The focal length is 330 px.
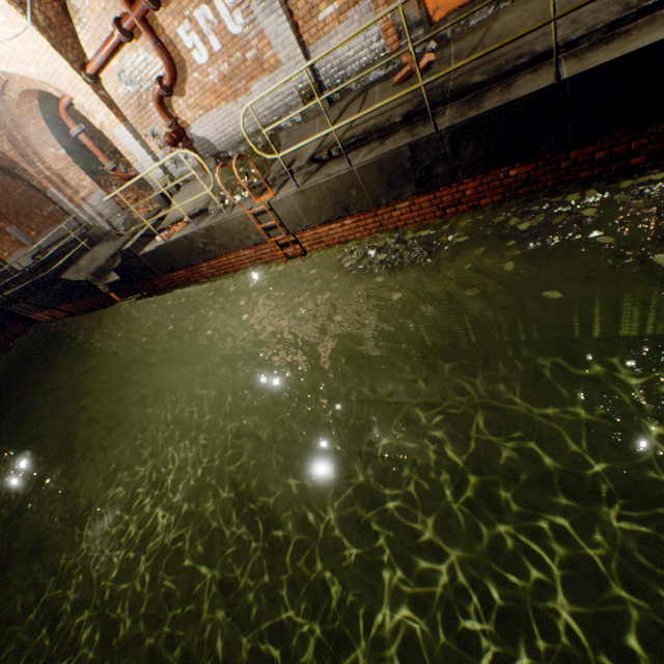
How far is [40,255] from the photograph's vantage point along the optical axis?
15.2 metres

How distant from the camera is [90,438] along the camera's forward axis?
48.4ft

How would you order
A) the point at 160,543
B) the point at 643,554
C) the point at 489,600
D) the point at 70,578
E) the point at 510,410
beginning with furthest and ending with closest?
1. the point at 70,578
2. the point at 160,543
3. the point at 510,410
4. the point at 489,600
5. the point at 643,554

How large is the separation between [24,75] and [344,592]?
12.5m

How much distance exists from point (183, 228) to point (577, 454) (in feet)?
29.8

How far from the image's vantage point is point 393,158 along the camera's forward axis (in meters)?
4.48

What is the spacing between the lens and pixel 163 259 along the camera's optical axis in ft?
26.7

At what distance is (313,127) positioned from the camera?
6359 millimetres

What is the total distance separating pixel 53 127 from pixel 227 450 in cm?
1634

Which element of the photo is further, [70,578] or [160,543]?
[70,578]

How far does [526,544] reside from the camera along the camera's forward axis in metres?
5.34

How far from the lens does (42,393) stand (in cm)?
1614

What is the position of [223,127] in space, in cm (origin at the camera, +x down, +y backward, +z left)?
(-458, -742, 242)

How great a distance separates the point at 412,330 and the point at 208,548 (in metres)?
7.27

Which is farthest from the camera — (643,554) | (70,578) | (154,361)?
(154,361)

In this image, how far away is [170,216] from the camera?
8.82 meters

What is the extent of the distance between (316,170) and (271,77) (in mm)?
2447

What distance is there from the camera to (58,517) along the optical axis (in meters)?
12.1

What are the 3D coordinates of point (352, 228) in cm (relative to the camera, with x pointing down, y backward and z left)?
(-177, -569, -35)

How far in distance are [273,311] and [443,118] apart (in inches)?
221

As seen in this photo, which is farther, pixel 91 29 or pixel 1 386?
pixel 1 386

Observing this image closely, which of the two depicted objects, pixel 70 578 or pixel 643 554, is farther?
pixel 70 578

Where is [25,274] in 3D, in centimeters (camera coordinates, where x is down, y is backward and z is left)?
(-297, -1712, 1581)
